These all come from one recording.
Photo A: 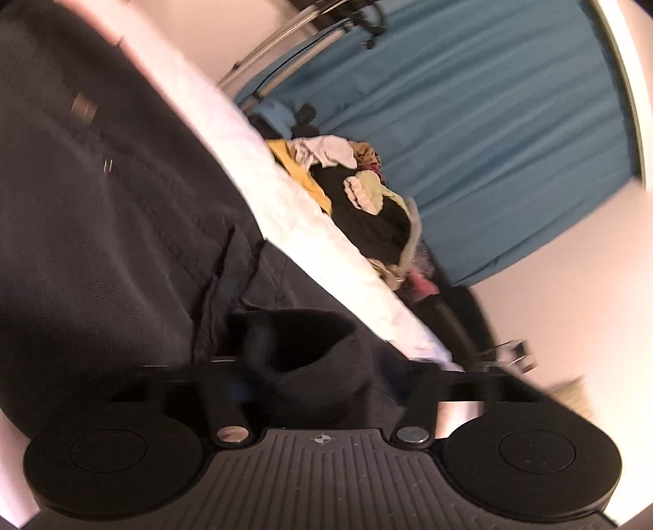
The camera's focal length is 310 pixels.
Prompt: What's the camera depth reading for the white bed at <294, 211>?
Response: 42.8 cm

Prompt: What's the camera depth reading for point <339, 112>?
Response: 127.9 cm

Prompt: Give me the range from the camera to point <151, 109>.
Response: 19.0 cm

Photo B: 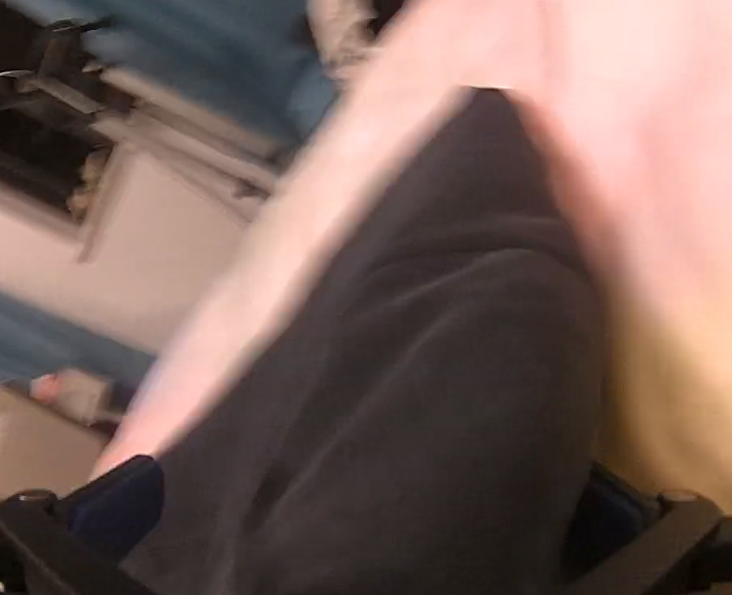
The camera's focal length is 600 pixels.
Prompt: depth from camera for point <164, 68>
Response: 126.5 cm

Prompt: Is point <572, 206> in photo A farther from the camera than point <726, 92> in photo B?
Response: yep

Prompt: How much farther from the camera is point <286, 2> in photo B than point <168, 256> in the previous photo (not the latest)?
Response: 110.3 cm

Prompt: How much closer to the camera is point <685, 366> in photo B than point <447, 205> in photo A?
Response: 143.9 cm

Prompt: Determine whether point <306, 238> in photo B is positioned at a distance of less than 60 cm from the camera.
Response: yep

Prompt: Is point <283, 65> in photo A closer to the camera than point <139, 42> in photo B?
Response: yep

